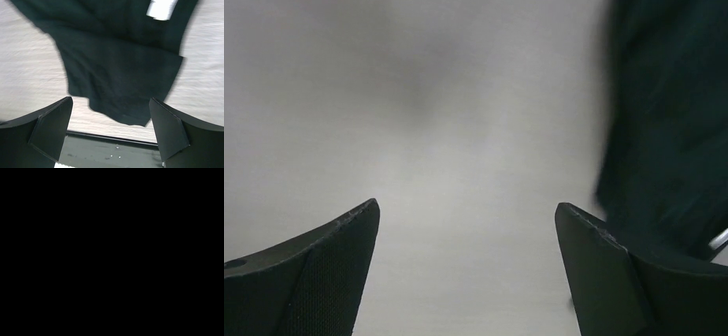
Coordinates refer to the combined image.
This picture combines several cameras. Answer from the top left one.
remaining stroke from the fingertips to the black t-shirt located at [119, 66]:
3.0 inches
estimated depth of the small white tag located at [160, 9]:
6.7 inches
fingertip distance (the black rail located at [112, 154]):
7.9 inches
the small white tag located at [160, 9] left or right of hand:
right
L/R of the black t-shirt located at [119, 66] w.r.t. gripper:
right
